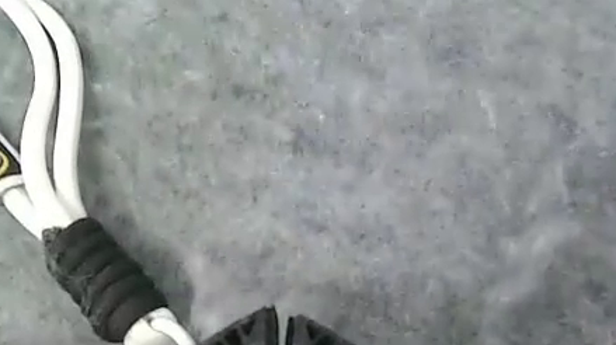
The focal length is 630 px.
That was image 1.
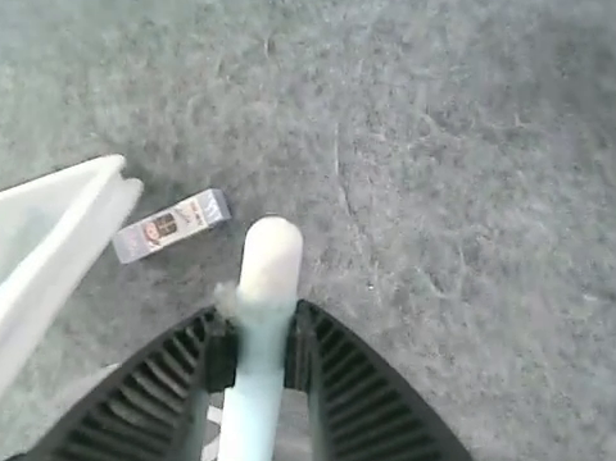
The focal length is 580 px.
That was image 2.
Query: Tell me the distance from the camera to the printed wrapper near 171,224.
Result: 11.5 inches
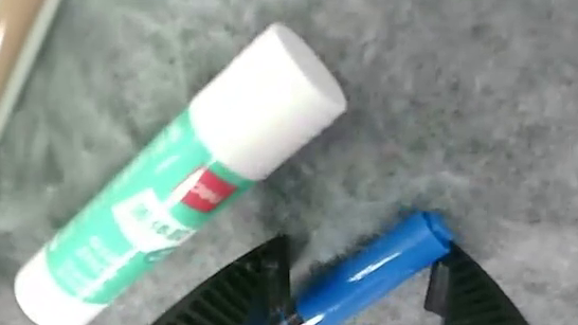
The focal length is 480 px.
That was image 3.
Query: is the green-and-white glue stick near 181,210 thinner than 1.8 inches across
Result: yes
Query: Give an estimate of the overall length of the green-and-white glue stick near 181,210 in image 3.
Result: 3.3 inches
